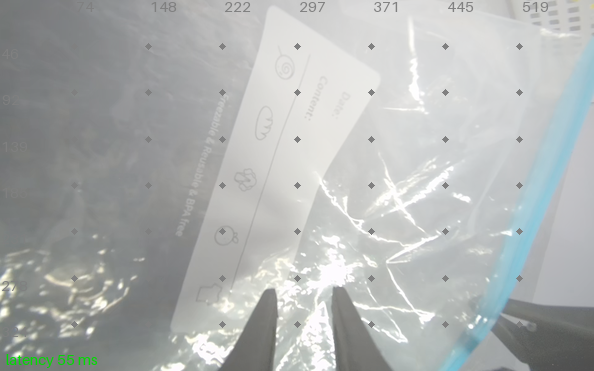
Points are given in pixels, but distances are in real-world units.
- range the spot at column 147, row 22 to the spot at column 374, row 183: 138mm
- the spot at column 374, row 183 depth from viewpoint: 144mm
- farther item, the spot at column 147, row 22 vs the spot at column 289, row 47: The spot at column 289, row 47
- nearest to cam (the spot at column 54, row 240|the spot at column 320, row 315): The spot at column 54, row 240
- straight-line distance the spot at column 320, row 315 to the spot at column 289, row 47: 152mm
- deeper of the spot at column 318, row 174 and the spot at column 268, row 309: The spot at column 318, row 174
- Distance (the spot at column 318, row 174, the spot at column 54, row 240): 110mm
